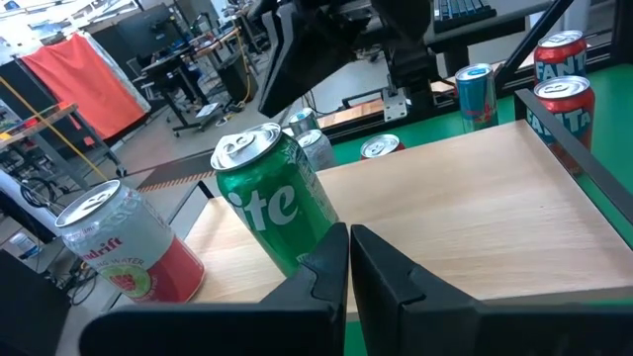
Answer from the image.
Depth-wise, the surface at (111, 54) or the surface at (372, 316): which comes first? Tell me briefly.
The surface at (372, 316) is closer.
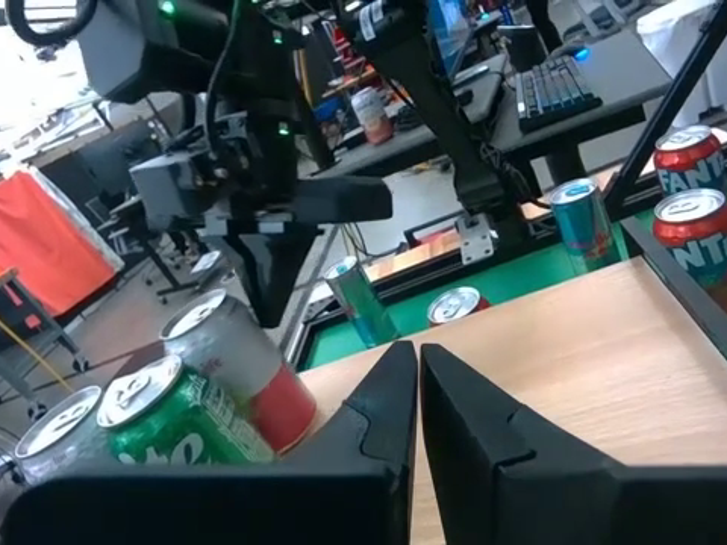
Depth-wise, the surface at (67, 498) or the surface at (542, 270): which comes first? Tell me briefly.
The surface at (67, 498) is closer.
